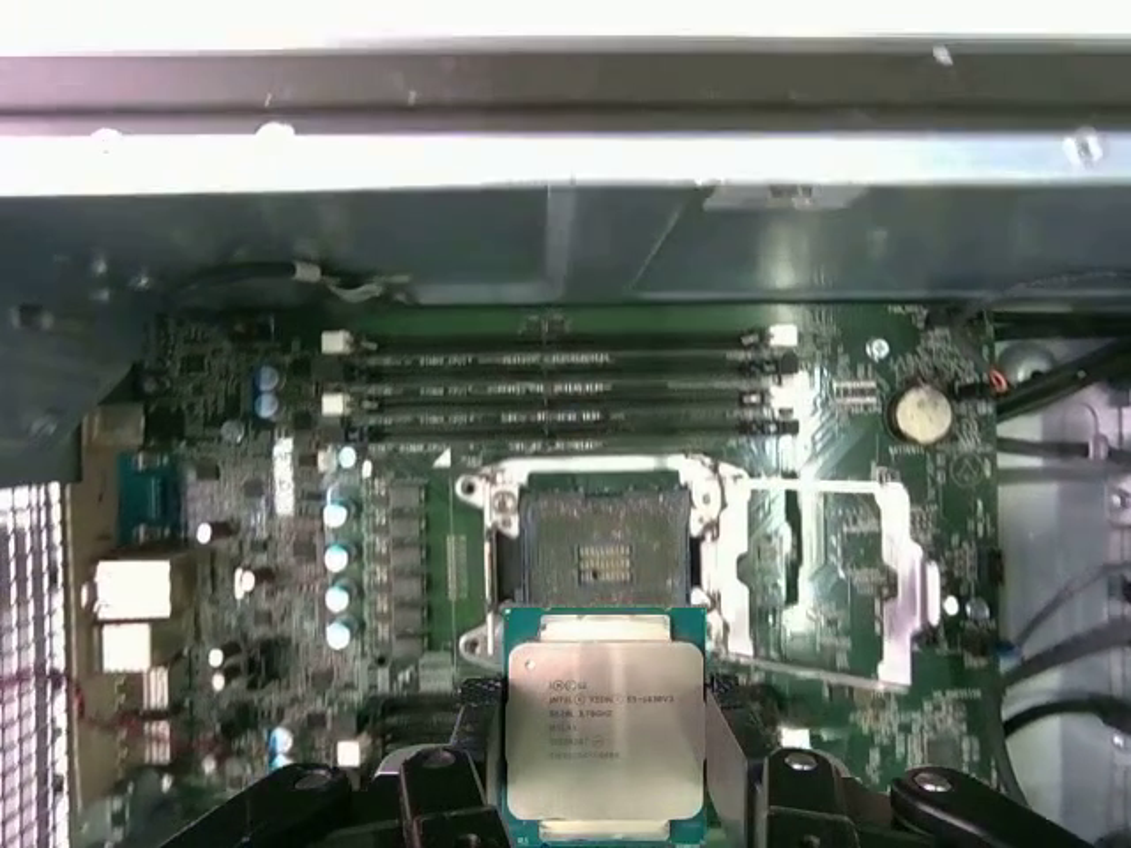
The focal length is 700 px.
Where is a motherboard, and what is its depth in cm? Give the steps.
Pixel: (386, 476)
Endpoints: (135, 551), (995, 540)
Span in pixels = sqrt((995 - 135)^2 + (551 - 540)^2) = 860 px
Physical span: about 29.7 cm
Depth = focal length * physical span / span in pixels = 700 * 29.7 / 860 = 24.2 cm
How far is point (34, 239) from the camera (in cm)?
14.6
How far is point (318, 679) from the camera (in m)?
0.243
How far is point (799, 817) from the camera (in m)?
0.095
